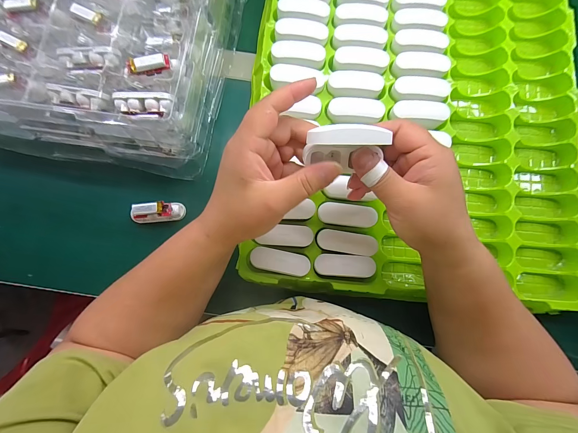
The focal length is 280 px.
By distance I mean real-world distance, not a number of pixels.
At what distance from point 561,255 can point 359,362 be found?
0.31 m

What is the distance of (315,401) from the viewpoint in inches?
7.72

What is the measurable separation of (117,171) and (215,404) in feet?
0.98

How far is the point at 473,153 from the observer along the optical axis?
362 mm

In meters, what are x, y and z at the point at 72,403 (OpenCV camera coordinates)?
(-0.143, 0.123, 0.186)

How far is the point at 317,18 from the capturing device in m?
0.35

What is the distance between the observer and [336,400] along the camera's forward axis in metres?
0.19

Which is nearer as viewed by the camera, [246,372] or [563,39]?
[246,372]

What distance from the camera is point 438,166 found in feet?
0.70

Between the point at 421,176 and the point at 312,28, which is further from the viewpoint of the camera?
the point at 312,28

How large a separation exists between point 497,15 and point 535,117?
142 mm

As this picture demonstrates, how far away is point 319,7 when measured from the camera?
35.2cm

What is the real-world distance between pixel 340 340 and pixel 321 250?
11.5 cm

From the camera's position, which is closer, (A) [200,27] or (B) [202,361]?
(B) [202,361]

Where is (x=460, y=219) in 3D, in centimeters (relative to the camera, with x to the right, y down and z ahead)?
(13.2, 0.2, 21.8)

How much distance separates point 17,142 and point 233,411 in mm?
389

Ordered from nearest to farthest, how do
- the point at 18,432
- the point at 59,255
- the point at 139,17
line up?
1. the point at 18,432
2. the point at 139,17
3. the point at 59,255

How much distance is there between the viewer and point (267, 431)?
0.18 meters

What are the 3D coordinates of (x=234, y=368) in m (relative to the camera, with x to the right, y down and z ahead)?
(-0.039, 0.108, 0.199)

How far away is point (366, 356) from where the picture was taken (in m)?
0.21

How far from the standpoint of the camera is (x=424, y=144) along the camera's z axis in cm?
22.2

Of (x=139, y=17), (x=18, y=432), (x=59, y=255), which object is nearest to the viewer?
(x=18, y=432)

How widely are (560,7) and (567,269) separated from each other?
0.33 metres
